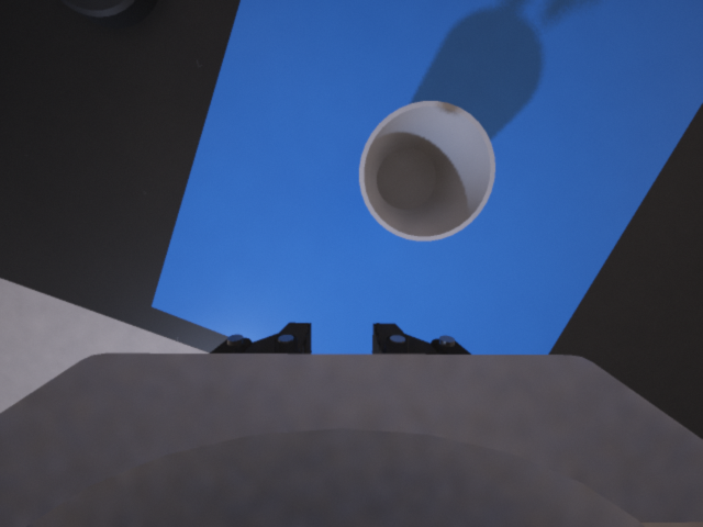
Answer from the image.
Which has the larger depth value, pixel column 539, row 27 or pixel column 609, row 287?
Pixel column 609, row 287, it's more distant.
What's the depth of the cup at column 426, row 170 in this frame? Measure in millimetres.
The cup at column 426, row 170 sits about 288 mm away.
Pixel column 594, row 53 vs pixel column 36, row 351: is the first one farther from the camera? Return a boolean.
False
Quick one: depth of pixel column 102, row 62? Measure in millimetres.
280 mm.
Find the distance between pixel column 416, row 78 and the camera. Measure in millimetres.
That's 275 mm.
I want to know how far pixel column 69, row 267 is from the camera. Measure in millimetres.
Depth: 322 mm.
